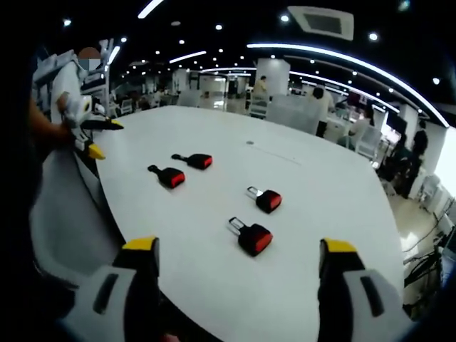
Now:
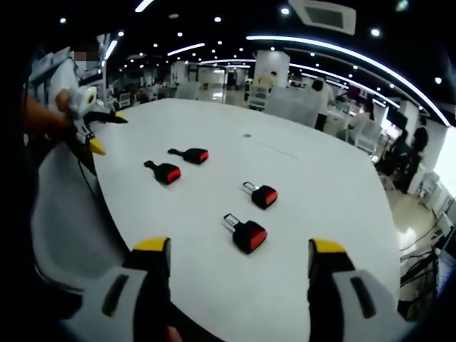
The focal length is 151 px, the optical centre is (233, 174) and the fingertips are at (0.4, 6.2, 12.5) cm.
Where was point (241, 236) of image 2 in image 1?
[247, 239]
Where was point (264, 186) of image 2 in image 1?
[268, 190]
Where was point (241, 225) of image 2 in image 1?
[247, 228]
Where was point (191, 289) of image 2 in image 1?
[194, 291]
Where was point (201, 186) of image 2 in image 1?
[205, 190]
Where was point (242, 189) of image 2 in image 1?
[246, 194]
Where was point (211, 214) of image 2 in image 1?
[216, 218]
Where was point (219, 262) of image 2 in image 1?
[224, 265]
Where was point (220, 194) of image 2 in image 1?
[224, 199]
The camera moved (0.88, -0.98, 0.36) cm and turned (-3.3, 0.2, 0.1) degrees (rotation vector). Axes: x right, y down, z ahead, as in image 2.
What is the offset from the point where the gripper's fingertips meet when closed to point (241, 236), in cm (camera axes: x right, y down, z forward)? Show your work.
Match in image 1: (247, 239)
Lens distortion: small
Corrected for the turn = (247, 239) rotated by (3.3, -0.2, -0.1) degrees = (246, 229)
Disparity in y = 229 - 236 = -7 px, too small to triangulate
Depth: about 24.1 cm
Right of the camera: about 1.3 cm
Down from the camera: about 10.5 cm
From the fingertips = (right, down, depth) - fingertips = (1.3, 10.5, 24.1) - (0.4, 6.2, 12.5) = (0.9, 4.3, 11.6) cm
Between the fingers? no
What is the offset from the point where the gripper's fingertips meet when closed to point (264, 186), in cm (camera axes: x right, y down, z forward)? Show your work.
Match in image 1: (268, 190)
Lens distortion: small
Corrected for the turn = (268, 190) rotated by (3.3, -0.2, -0.1) degrees = (267, 181)
Disparity in y = 181 - 186 = -5 px, too small to triangulate
Depth: about 34.6 cm
Right of the camera = (x - centre x) * depth / focal length = (264 - 233) * 34.6 / 151 = 7.1 cm
Down from the camera = (y - centre y) * depth / focal length = (186 - 174) * 34.6 / 151 = 2.7 cm
From the fingertips = (right, down, depth) - fingertips = (7.1, 2.7, 34.6) - (0.4, 6.2, 12.5) = (6.7, -3.5, 22.1) cm
Between the fingers? no
